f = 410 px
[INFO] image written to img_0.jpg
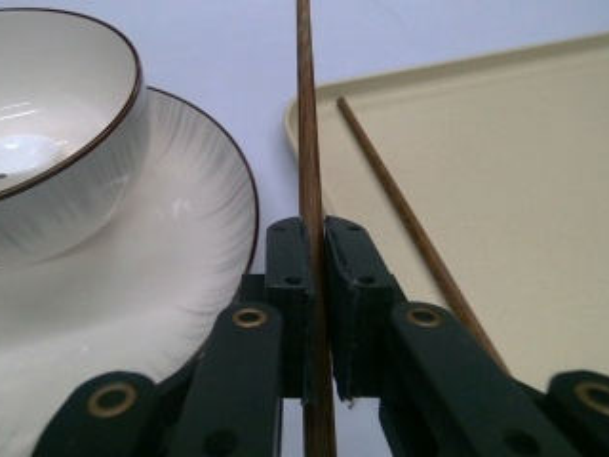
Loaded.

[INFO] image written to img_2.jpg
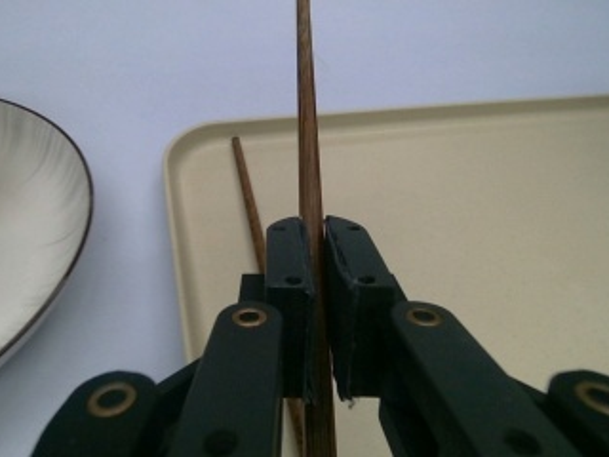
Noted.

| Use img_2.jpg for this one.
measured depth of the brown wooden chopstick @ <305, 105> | 14.0 cm |
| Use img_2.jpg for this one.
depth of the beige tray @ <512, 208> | 24.6 cm |
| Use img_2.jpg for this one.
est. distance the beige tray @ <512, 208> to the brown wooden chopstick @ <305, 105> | 16.2 cm |
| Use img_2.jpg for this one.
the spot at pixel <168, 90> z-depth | 27.3 cm |
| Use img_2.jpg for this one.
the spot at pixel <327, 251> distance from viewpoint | 9.4 cm |
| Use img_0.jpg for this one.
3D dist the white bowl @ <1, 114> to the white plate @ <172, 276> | 10.8 cm |
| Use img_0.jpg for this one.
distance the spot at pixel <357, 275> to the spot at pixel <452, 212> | 14.6 cm |
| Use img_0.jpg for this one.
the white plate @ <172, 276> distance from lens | 17.1 cm |
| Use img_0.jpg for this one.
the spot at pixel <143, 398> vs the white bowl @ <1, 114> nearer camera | the spot at pixel <143, 398> |
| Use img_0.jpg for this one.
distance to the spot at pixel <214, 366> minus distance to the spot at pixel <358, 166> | -16.5 cm |
